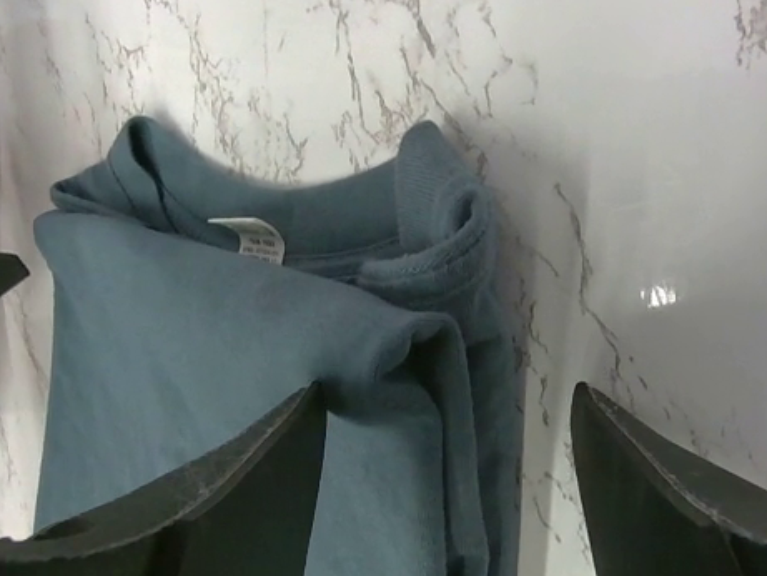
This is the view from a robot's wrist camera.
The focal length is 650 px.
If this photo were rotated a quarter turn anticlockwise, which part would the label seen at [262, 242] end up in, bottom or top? Bottom
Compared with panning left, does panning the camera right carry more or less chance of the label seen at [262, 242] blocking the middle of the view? Less
